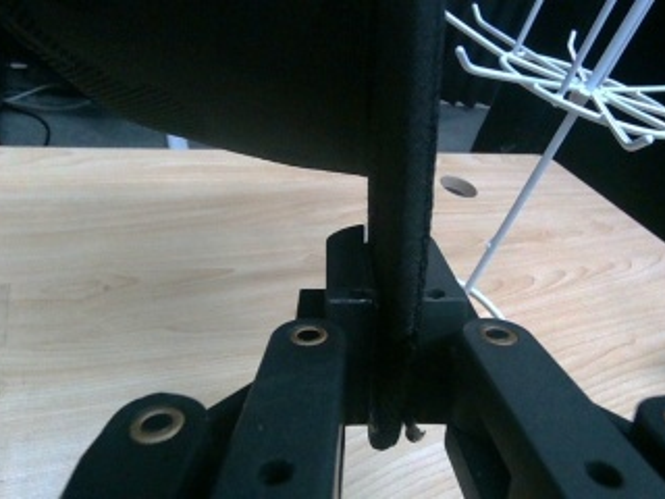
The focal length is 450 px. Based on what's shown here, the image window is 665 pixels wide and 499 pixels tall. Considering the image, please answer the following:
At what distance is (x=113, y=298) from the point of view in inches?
12.45

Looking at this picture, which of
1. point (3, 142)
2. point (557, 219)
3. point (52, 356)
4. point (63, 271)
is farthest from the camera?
point (3, 142)

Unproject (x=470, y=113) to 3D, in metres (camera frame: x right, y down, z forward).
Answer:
(0.846, -0.835, 2.753)

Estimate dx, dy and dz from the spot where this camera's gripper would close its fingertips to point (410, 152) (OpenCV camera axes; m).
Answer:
(0.006, -0.009, -0.043)

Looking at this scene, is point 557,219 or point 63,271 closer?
point 63,271

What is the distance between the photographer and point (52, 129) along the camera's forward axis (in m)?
1.543

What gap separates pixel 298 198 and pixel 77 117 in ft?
5.053

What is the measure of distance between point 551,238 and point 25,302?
0.518m

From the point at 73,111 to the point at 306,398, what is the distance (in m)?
1.949

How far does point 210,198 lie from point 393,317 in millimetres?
382

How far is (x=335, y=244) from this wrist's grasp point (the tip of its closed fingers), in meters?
0.011

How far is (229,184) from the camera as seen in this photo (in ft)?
1.506

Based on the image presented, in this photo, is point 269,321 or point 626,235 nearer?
point 269,321

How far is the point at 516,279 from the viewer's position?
0.447 metres

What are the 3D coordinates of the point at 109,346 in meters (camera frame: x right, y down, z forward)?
(-0.142, 0.061, 0.286)

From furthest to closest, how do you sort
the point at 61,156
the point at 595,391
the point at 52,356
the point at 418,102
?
the point at 61,156, the point at 595,391, the point at 52,356, the point at 418,102

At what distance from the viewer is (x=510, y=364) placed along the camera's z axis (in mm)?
67

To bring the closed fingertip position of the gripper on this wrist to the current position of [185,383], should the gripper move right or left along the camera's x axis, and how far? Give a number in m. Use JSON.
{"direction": "left", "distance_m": 0.096}

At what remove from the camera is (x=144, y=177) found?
17.07 inches

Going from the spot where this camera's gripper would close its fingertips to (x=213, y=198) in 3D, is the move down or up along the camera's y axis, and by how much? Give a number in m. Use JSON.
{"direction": "up", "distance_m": 0.044}

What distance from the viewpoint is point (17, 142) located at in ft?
4.720

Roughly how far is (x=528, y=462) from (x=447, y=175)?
1.867ft

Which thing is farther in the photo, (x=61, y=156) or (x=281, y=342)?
(x=61, y=156)

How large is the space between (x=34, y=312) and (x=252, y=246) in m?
0.166

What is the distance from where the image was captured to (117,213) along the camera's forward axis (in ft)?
1.266

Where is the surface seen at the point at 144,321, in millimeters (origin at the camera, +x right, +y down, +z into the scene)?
(-128, 49, 307)

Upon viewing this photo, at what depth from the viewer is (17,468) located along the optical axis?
0.731ft
